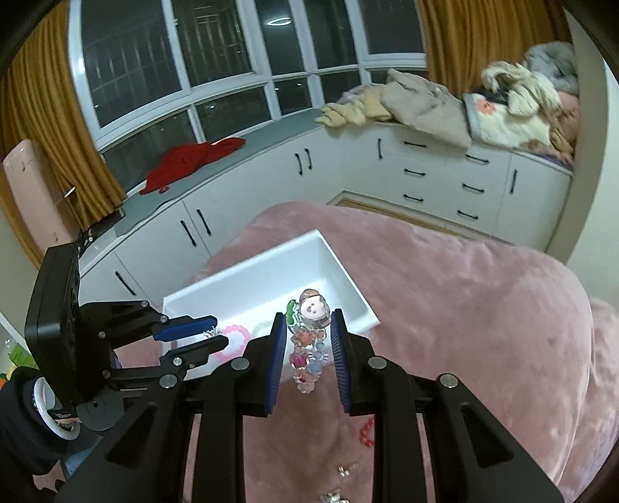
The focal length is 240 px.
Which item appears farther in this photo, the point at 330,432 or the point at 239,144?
the point at 239,144

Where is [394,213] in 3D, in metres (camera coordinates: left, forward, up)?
(-0.560, 1.485, 0.292)

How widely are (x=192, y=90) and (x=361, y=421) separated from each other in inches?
69.46

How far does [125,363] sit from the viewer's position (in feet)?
1.186

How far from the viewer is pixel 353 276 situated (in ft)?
1.338

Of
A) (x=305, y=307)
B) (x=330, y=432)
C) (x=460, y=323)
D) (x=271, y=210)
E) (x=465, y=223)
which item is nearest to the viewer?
(x=305, y=307)

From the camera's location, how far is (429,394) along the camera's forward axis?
6.4 cm

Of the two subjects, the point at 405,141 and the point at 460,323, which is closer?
the point at 460,323

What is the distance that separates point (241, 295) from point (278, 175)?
3.063 feet

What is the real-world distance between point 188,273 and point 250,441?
2.894 feet

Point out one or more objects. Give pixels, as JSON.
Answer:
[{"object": "pink bracelet", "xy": [233, 340]}, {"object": "multicoloured bead bracelet", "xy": [308, 349]}]

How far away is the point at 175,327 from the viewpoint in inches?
6.88

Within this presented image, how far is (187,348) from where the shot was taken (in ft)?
0.521

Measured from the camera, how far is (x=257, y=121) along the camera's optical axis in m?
1.628

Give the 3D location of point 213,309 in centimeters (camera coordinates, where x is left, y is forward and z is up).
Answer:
(16.9, 38.8, -9.2)

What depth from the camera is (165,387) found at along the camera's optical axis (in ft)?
0.195

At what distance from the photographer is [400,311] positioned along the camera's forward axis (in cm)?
34.3

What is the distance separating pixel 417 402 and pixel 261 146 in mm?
1214
